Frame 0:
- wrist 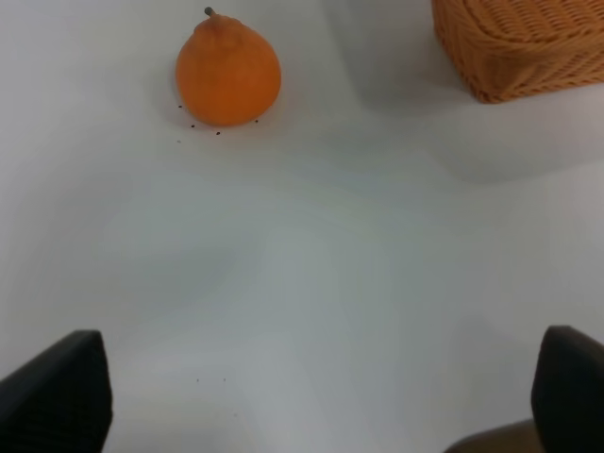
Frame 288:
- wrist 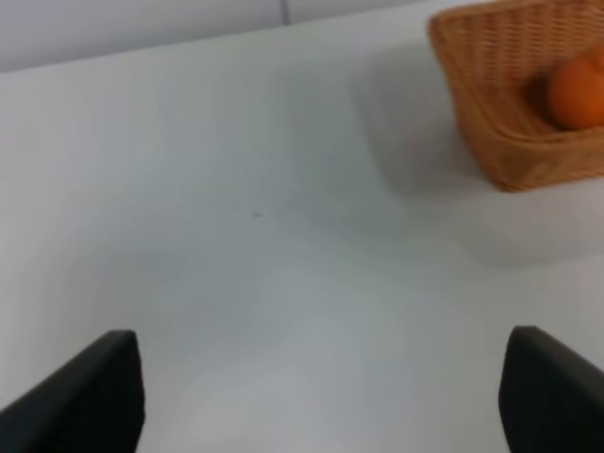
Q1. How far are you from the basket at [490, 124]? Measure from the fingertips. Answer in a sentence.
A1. Measured from the fingertips, the basket at [490, 124] is 35.2 centimeters away.

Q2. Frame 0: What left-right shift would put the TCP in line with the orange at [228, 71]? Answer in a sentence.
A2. Compared with the fingertips, the orange at [228, 71] sits off to the side by 6.0 centimeters left.

